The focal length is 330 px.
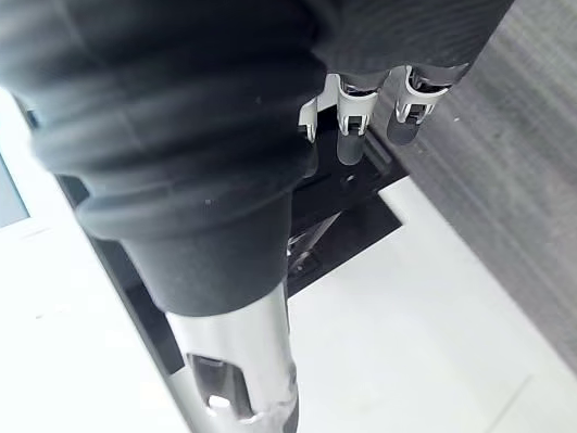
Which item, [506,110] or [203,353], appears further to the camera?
[506,110]

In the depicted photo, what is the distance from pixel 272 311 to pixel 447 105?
674 millimetres

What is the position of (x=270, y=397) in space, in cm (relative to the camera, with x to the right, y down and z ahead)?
(-0.4, 3.9, 6.9)

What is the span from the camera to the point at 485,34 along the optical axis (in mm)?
89

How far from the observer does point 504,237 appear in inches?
25.01

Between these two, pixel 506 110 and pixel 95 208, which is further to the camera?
pixel 506 110

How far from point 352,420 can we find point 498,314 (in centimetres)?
40.8

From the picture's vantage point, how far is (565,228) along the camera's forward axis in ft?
1.818

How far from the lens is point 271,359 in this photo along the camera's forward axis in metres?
0.067

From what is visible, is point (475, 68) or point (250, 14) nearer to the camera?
point (250, 14)

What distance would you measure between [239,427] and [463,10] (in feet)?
0.331

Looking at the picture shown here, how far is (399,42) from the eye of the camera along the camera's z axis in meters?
0.079

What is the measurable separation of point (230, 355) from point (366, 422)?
0.538 meters

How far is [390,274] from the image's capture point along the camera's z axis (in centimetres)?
65.8

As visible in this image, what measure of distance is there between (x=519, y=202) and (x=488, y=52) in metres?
0.250

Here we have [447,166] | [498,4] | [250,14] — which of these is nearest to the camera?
[250,14]

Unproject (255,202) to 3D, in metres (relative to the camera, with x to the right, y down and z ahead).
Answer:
(-0.005, -0.002, 0.055)

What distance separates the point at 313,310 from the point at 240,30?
549 millimetres

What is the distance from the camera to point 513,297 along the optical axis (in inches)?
26.03

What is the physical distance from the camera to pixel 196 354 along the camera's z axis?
6.3 cm

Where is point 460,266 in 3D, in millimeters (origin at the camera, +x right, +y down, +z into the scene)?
(369, 110, 732)

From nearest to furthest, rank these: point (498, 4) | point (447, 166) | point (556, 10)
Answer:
point (498, 4)
point (556, 10)
point (447, 166)

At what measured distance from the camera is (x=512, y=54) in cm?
52.9
